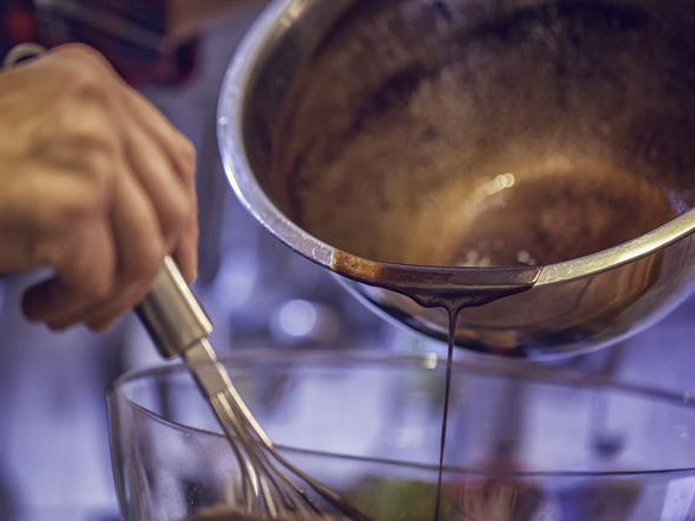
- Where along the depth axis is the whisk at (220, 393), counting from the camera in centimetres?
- 51.1 cm.
